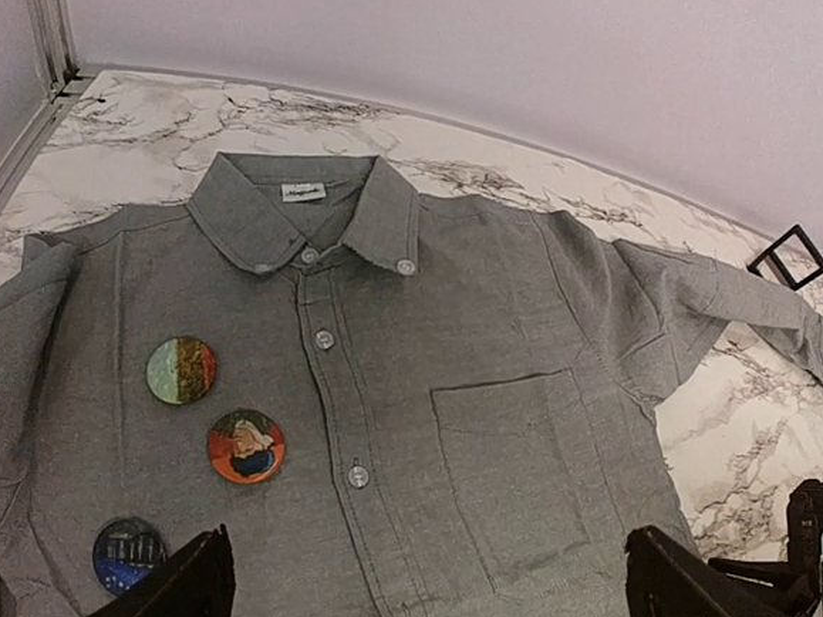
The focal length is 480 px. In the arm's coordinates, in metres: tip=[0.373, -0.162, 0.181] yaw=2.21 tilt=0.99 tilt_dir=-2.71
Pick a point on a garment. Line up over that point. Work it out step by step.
Garment: pixel (501, 461)
Spot straight below the gripper: (336, 564)
Error right in the image: about 0.102 m
Error up in the image: about 0.065 m
Image right, in the arm's axes = (cos(yaw), sin(yaw)) = (cos(2.21), sin(2.21)) = (-0.597, 0.803)
Image up, in the arm's axes = (-sin(yaw), cos(yaw)) = (-0.803, -0.597)
Move = error right * image right + error up * image up = 0.102 * (-0.597, 0.803) + 0.065 * (-0.803, -0.597) = (-0.113, 0.043) m
Goal = tip + move = (0.373, -0.162) + (-0.113, 0.043) = (0.260, -0.119) m
Length of the move = sqrt((-0.113)^2 + 0.043^2) = 0.121 m
Lined up to begin with (within 0.02 m)? 0.121 >= 0.02, so no
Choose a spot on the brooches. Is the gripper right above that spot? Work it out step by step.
Brooches: pixel (246, 447)
Spot straight below the gripper: (336, 564)
Error right in the image: about -0.054 m
Error up in the image: about 0.063 m
Image right, in the arm's axes = (cos(yaw), sin(yaw)) = (cos(2.21), sin(2.21)) = (-0.597, 0.803)
Image up, in the arm's axes = (-sin(yaw), cos(yaw)) = (-0.803, -0.597)
Move = error right * image right + error up * image up = -0.054 * (-0.597, 0.803) + 0.063 * (-0.803, -0.597) = (-0.018, -0.081) m
Goal = tip + move = (0.373, -0.162) + (-0.018, -0.081) = (0.355, -0.243) m
Length of the move = sqrt((-0.018)^2 + (-0.081)^2) = 0.083 m
Lined up (within 0.02 m)? 0.083 >= 0.02, so no
